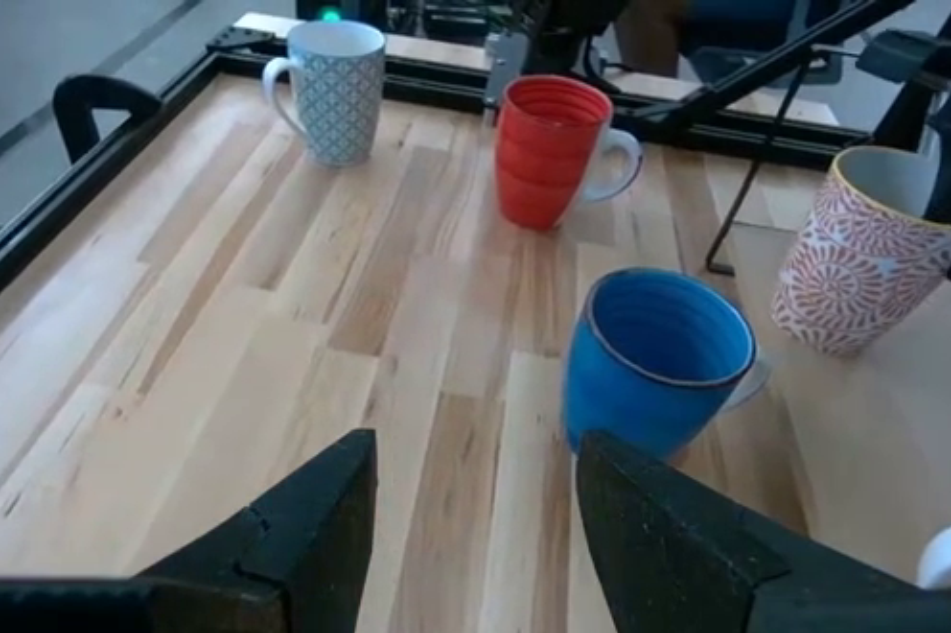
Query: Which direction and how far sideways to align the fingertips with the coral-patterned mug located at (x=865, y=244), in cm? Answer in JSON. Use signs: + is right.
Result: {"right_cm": 23.4}
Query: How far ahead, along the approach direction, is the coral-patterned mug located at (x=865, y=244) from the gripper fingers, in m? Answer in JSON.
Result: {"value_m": 0.249}
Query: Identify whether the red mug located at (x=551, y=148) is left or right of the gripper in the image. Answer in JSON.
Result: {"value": "right"}
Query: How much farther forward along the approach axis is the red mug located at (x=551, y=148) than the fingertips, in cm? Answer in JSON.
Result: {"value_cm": 39.8}
